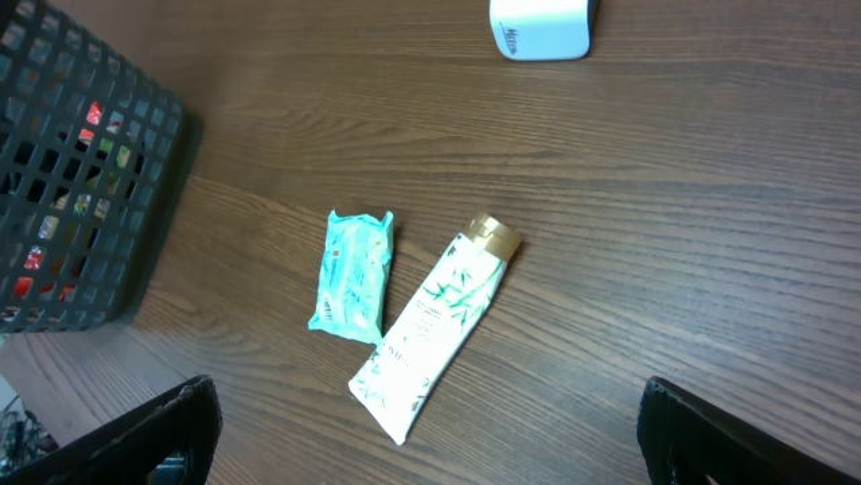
Is a rightward move in the image the correct choice for getting from the teal packet at (357, 256) to the gold cap at (491, 235)?
(A) no
(B) yes
B

With the camera looking straight north, which compass direction, east or west, leads from the gold cap at (491, 235) toward the teal packet at (357, 256)?
(A) east
(B) west
B

